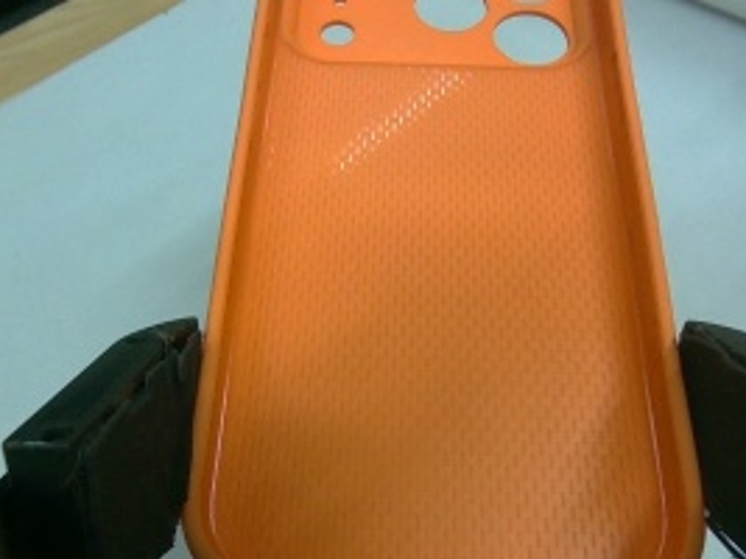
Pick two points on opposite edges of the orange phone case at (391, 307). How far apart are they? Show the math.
True size: about 7.3 cm
Opposite edges: (210, 307), (669, 307)
Apparent size = 669 - 210 = 459 px
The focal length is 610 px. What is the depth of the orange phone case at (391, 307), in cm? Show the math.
Depth = focal length * true size / apparent size = 610 * 7.3 / 459 = 9.7 cm
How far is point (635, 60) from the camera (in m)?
0.274
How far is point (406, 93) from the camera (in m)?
0.129
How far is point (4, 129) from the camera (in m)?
0.285
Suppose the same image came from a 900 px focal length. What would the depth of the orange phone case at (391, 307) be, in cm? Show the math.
Depth = focal length * true size / apparent size = 900 * 7.3 / 459 = 14.3 cm
